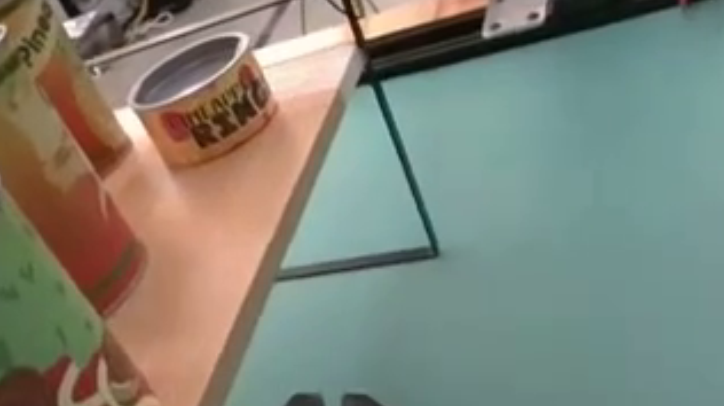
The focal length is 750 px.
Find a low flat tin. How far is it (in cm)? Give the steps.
Location: (205, 99)
Endpoints: (146, 129), (262, 70)
Apparent size = sqrt((262 - 146)^2 + (129 - 70)^2) = 130 px
Actual size ≈ 6.0 cm
Depth = focal length * actual size / apparent size = 750 * 6.0 / 130 = 34.6 cm
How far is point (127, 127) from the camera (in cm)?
41.8
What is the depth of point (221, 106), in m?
0.333
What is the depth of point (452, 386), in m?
0.378
